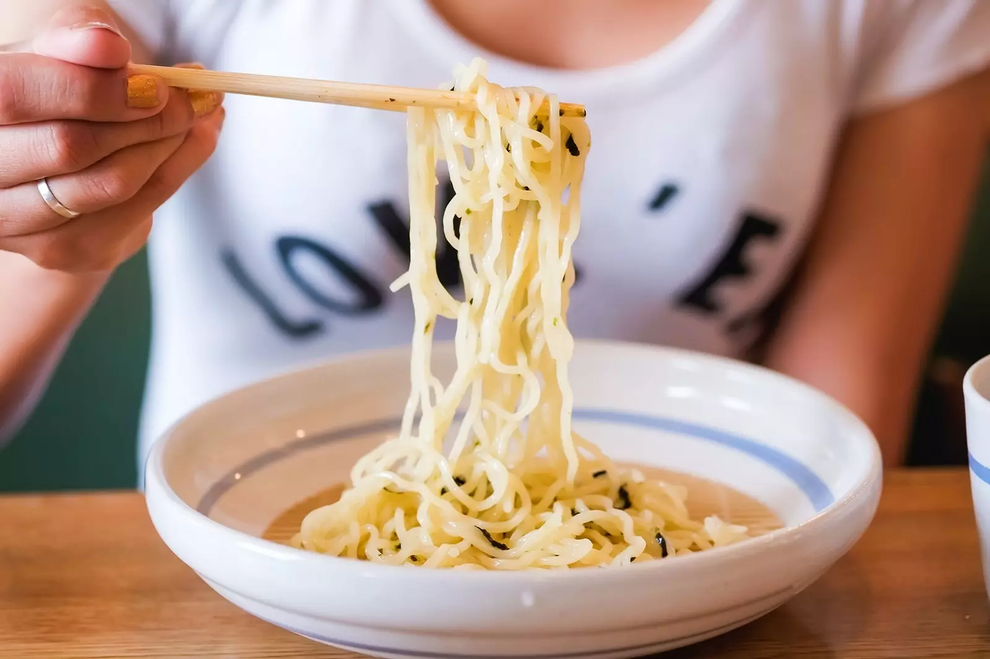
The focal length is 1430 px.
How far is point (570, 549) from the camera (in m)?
0.457
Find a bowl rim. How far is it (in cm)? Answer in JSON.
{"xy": [532, 577], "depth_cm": 38.0}
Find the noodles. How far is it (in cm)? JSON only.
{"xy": [499, 372], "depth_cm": 51.2}
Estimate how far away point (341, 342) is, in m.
0.659
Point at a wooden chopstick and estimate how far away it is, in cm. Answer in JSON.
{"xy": [323, 88], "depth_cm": 45.3}
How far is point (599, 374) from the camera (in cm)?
57.4
